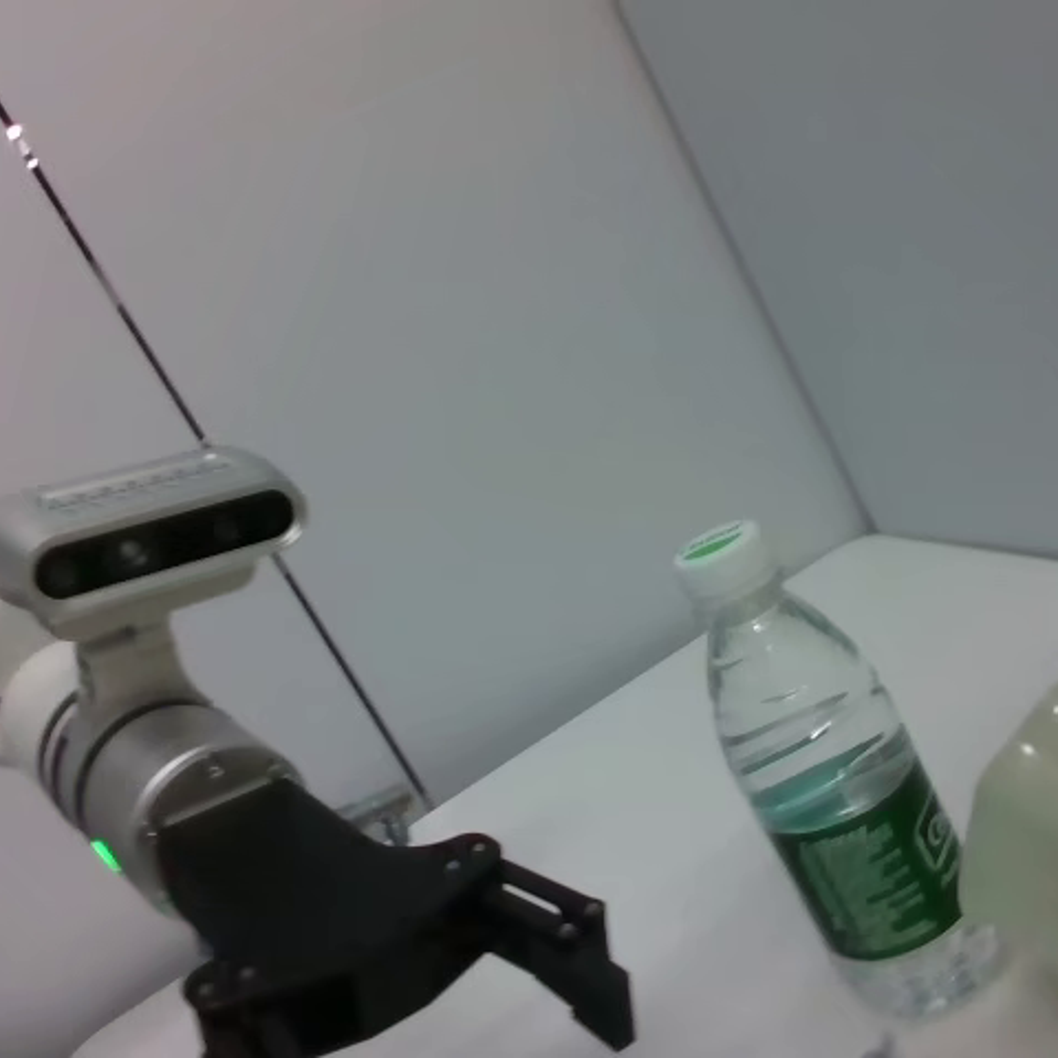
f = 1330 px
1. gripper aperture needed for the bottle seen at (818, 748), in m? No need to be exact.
0.06
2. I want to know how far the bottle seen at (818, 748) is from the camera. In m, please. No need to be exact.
0.43
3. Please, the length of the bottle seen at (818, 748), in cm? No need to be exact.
18
